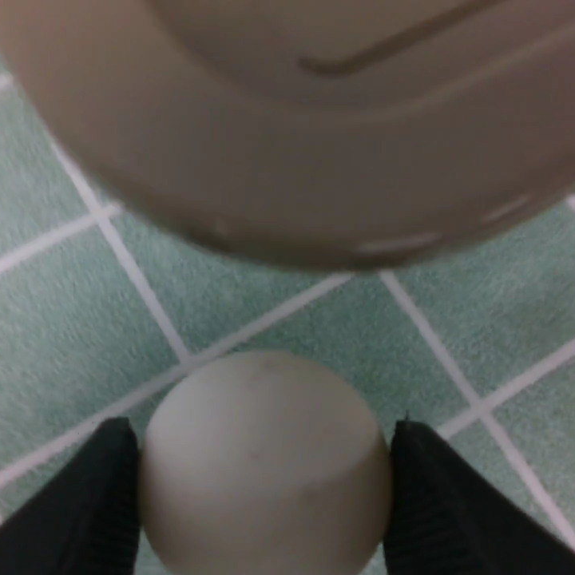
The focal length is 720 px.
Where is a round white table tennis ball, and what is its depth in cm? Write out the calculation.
Position in the image: (264, 468)
Edges: (140, 463), (389, 463)
Apparent span = 389 - 140 = 249 px
Actual span ≈ 3.7 cm
Distance from the camera = focal length × actual span / apparent span = 720 × 3.7 / 249 = 10.7 cm
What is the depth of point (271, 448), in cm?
10.0
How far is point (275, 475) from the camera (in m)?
0.099
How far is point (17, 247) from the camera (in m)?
0.156
